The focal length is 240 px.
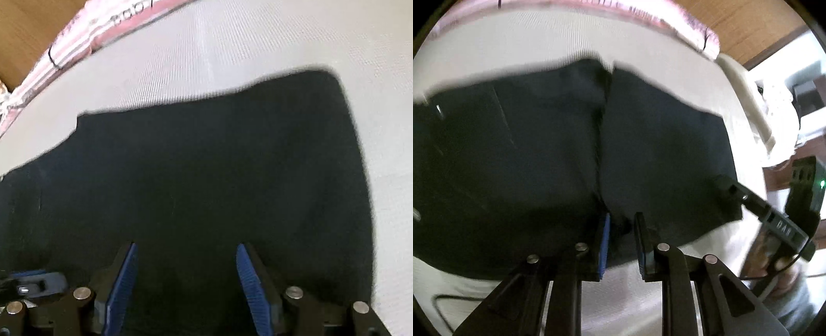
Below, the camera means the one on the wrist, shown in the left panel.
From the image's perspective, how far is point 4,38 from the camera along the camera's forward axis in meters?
0.483

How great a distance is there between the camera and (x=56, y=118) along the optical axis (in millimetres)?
367

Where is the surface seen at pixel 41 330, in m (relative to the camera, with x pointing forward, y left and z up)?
(0.052, 0.054, -0.054)

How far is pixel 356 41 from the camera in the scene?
0.181 metres

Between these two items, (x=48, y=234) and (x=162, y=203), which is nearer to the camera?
(x=162, y=203)

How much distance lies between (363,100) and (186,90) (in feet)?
0.554

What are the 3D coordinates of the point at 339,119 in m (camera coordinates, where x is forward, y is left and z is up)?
(0.149, -0.095, 0.035)

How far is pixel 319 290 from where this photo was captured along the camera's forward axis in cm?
10.8

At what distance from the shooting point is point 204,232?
0.154 m

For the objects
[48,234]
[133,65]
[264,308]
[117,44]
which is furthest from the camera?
[117,44]

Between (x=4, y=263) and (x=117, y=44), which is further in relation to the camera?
(x=117, y=44)

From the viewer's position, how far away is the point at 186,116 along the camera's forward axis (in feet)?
0.688

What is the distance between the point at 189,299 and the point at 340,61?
229mm

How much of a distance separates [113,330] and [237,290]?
83mm

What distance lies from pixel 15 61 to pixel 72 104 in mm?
549

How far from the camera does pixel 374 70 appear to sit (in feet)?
0.523

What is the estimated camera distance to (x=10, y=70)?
59.8 centimetres

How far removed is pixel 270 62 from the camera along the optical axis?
210 millimetres

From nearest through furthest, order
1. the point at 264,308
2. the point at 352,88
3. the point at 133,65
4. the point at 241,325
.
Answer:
the point at 264,308, the point at 241,325, the point at 352,88, the point at 133,65

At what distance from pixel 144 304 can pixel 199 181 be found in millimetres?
97

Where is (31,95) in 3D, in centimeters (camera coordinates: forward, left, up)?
(50.4, 46.9, 21.1)

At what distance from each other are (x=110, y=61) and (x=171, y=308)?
1.286ft

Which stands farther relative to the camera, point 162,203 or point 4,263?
point 4,263
